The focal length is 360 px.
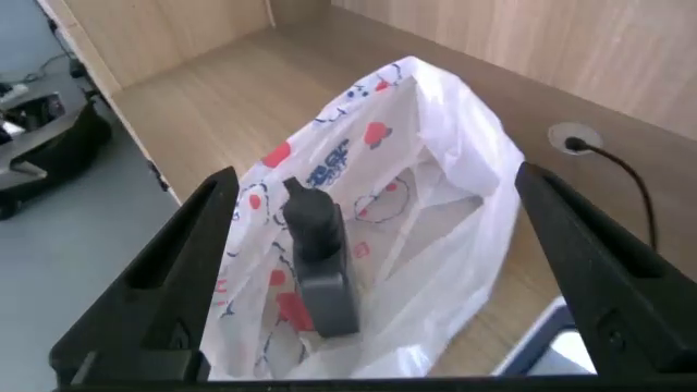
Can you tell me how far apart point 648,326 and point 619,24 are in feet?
1.587

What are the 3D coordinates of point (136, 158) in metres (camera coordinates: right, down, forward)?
(-0.989, -0.179, 1.649)

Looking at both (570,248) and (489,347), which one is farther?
(489,347)

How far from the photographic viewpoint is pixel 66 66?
2026 mm

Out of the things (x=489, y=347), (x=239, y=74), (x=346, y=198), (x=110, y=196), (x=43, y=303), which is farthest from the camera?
(x=110, y=196)

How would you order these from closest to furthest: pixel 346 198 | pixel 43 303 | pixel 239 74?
pixel 346 198, pixel 239 74, pixel 43 303

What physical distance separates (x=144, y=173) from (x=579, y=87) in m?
1.654

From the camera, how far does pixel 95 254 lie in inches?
51.54

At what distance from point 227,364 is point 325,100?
0.383 m

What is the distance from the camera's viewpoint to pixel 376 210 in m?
0.387

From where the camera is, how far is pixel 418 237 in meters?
0.360

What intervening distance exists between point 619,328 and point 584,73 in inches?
19.89

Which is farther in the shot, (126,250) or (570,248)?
(126,250)

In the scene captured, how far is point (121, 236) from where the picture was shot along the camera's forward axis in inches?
53.48

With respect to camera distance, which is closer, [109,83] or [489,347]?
[489,347]

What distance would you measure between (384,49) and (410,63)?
0.323m

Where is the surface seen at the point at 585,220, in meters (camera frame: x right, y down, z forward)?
(0.062, 0.006, 0.093)

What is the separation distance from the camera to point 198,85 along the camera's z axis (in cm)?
61.3

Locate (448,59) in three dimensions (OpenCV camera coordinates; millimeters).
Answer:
(166, -229, 591)

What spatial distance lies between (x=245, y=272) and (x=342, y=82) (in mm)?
367

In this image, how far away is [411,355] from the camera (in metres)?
0.244

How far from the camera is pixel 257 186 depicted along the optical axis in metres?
0.278

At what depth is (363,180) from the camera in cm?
38.7
